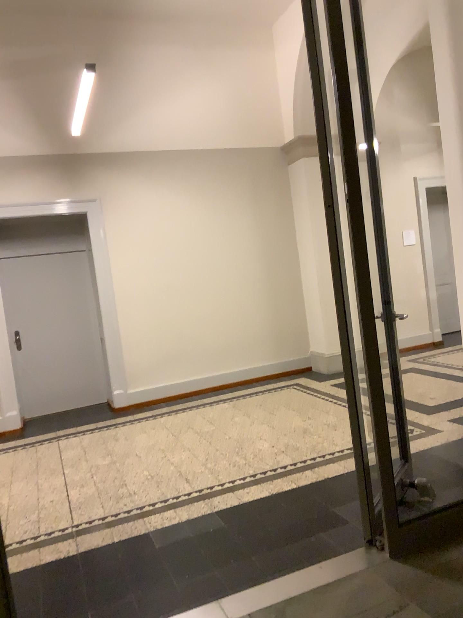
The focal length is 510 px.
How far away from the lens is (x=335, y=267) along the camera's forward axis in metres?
2.48

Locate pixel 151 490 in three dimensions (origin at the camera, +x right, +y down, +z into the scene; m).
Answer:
(-0.55, 1.32, 3.61)

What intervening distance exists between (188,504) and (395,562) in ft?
4.58

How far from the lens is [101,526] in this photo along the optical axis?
3145 millimetres

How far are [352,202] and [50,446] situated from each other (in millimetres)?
3885

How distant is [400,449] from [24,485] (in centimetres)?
292

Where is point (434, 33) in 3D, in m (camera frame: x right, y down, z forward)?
(1.20, -1.58, 3.02)

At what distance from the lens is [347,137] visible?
7.84 ft

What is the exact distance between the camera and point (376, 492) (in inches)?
97.2

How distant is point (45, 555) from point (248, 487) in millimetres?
1306

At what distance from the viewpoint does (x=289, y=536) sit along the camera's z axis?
2740 millimetres

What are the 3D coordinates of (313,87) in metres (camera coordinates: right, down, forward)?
(0.39, -1.00, 2.39)

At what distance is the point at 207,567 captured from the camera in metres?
2.54

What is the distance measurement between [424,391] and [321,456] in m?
1.66

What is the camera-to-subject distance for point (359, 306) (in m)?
2.47

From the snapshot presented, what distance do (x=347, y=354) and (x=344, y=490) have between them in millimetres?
1152

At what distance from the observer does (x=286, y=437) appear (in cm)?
434

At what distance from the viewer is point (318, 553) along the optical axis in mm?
2541
